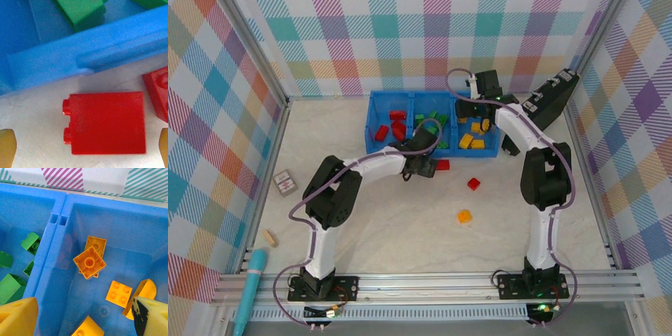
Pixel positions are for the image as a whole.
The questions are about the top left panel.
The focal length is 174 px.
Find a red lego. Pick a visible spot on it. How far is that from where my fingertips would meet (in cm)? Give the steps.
Where the fingertips would meet: pixel (87, 138), depth ≈ 9.3 cm
Red lego: pixel (103, 123), depth ≈ 8.9 cm
Ahead = object depth - fingertip depth = 8.9 - 9.3 = -0.4 cm
Right of the fingertips ≈ 0.9 cm
Down from the fingertips ≈ -0.9 cm
Straight-line distance = √(ahead² + right² + down²) = √((-0.4)² + 0.9² + (-0.9)²) = 1.3 cm
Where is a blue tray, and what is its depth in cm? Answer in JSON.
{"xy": [124, 46], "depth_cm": 6.7}
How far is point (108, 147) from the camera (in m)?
0.088
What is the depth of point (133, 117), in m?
0.088
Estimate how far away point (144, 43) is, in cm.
6.8
